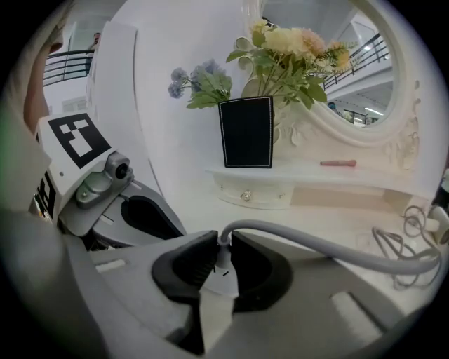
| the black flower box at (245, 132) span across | 9 centimeters. |
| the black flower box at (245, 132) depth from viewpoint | 16 centimeters. |
